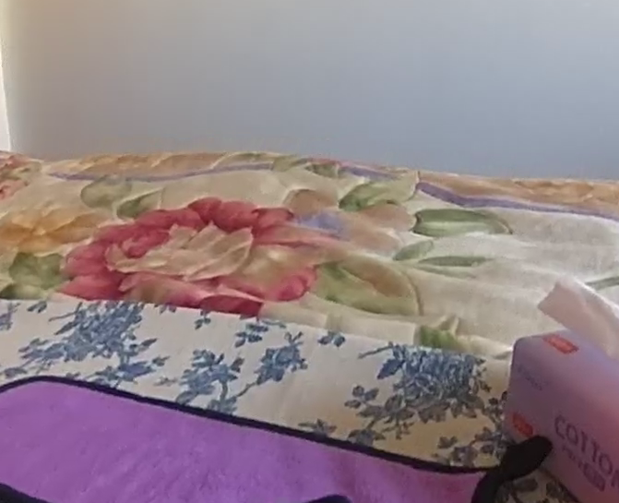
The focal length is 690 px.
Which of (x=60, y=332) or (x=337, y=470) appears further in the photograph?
(x=60, y=332)

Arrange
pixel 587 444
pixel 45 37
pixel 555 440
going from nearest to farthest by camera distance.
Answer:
pixel 587 444 → pixel 555 440 → pixel 45 37

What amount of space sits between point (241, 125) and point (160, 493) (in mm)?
1496

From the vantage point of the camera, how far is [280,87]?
164.7 centimetres

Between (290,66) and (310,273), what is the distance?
44.56 inches

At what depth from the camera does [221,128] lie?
1739mm

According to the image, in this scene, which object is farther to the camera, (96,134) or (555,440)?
(96,134)

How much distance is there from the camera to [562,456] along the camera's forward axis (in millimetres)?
285

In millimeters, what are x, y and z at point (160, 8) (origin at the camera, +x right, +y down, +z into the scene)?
(-387, -643, 1681)

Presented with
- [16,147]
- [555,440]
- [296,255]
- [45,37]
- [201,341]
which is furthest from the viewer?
[16,147]

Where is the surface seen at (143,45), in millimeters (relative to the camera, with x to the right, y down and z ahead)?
(-438, -557, 1729)

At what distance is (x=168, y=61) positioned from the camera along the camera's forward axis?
5.663ft

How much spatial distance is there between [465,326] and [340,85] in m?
1.194

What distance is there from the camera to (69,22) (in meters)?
1.779

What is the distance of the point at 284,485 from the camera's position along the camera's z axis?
0.291 m

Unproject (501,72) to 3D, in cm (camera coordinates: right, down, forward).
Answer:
(41.9, -41.2, 145.8)

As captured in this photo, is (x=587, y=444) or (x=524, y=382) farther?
(x=524, y=382)

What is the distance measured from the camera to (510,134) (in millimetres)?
1495

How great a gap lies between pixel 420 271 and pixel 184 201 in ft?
1.027

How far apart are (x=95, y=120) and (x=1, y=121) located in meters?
0.350

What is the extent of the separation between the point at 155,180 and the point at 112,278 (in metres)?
0.276

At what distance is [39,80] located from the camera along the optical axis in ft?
6.161

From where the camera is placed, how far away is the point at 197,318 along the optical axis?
451mm
